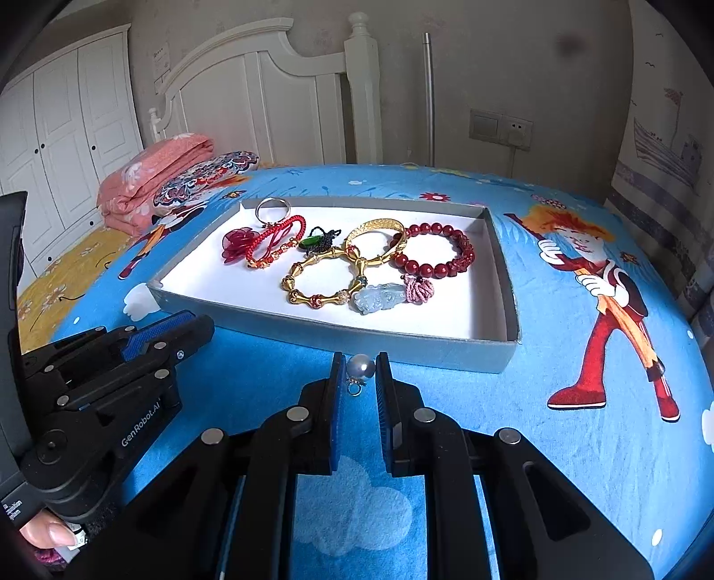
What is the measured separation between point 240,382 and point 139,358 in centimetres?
7.5

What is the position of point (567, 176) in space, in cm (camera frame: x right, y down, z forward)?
(56.7, -32.3, 53.8)

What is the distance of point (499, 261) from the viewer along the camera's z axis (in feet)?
0.624

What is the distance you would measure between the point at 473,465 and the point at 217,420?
14.5 cm

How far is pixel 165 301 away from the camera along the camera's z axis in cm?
20.0

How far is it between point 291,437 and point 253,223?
28.9 cm

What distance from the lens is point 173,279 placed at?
22.6 cm

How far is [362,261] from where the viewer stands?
0.221 metres

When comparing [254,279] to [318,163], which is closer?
[254,279]

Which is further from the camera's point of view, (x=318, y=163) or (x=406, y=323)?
(x=318, y=163)

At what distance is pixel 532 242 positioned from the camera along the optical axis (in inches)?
10.05

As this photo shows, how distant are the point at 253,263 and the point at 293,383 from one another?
0.424 feet

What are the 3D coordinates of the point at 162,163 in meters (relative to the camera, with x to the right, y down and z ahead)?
(-0.806, -0.539, 0.820)

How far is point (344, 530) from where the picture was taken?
0.094 meters

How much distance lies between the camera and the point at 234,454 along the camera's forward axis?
6.3 cm

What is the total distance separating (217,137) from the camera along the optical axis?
976mm

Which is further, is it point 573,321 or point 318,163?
point 318,163

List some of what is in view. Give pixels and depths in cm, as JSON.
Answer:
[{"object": "white pearl", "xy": [361, 366], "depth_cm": 11.7}]
